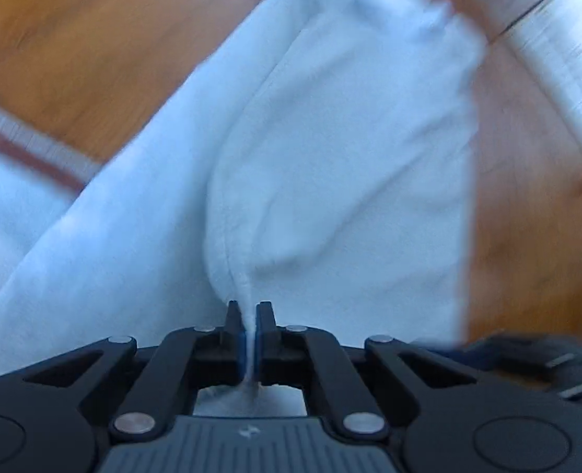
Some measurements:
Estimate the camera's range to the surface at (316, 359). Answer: 0.088 m.
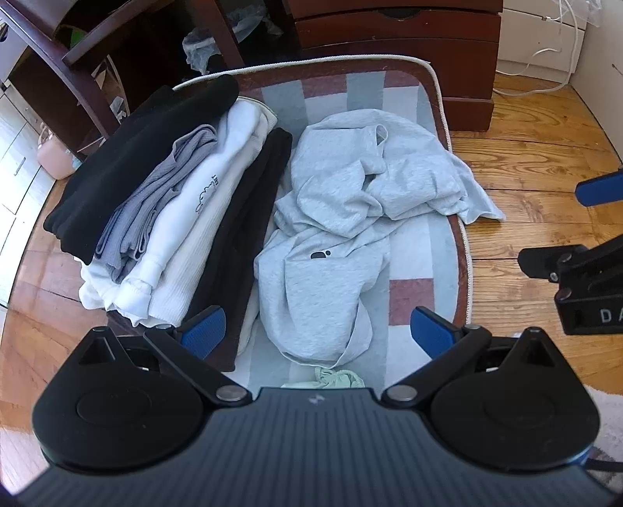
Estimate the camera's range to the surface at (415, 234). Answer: 0.439 m.
